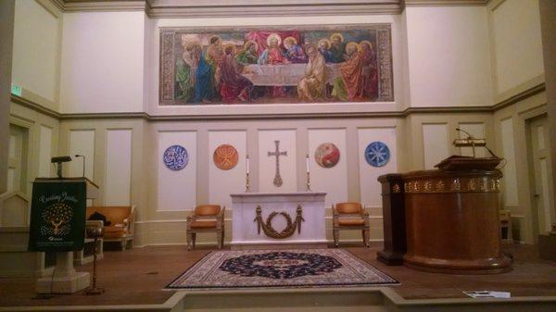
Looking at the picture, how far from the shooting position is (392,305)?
3.75 m

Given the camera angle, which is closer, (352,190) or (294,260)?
(294,260)

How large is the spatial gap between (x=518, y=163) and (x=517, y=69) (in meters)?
2.02

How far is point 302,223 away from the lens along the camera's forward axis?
853cm

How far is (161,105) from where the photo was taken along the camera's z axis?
10.5 meters

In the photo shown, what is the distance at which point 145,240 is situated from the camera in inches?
391

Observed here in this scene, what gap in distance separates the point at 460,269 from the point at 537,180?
5.12m

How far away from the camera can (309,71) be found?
1059cm

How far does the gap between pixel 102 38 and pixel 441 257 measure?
898 cm

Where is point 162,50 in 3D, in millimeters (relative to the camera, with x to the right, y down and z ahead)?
(-2871, -2629, 10641)

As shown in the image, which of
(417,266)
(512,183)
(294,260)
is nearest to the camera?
(417,266)

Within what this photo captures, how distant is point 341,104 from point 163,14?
4.99m

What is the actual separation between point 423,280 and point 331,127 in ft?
20.1

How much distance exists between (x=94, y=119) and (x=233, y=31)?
4.01 meters

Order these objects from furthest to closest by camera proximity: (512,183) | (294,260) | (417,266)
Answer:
(512,183) > (294,260) > (417,266)

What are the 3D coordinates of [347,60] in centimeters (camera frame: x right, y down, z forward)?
(172, -238, 1065)

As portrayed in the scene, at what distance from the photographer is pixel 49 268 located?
5.91m

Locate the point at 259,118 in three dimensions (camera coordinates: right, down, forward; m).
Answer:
(-0.44, -0.91, 10.46)

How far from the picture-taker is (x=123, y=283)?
192 inches

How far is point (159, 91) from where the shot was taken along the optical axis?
1054 centimetres

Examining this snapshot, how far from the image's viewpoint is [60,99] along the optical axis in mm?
10109

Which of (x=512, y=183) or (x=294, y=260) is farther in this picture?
(x=512, y=183)
